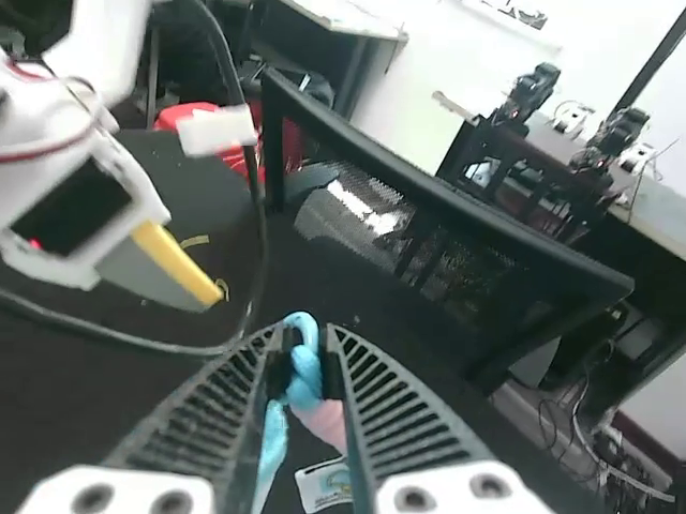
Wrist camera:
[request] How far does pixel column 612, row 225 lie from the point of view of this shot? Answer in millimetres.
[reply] I'd say 1145 mm.
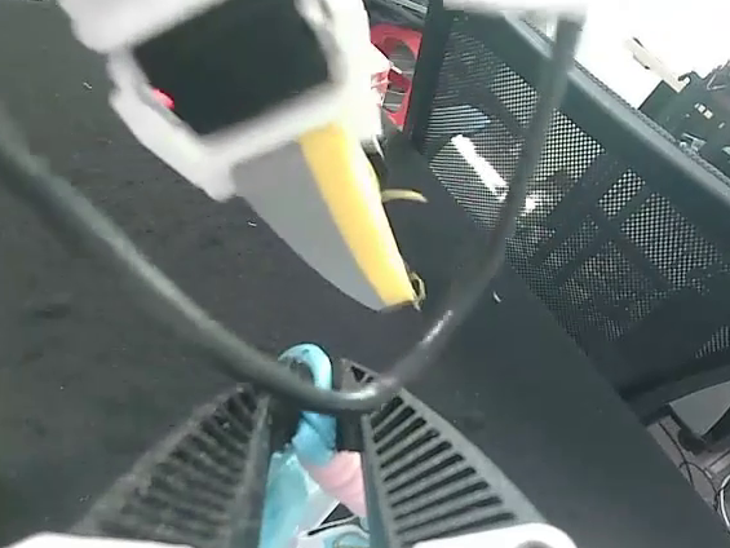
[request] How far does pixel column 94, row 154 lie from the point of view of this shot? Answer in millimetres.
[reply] I'd say 465 mm.
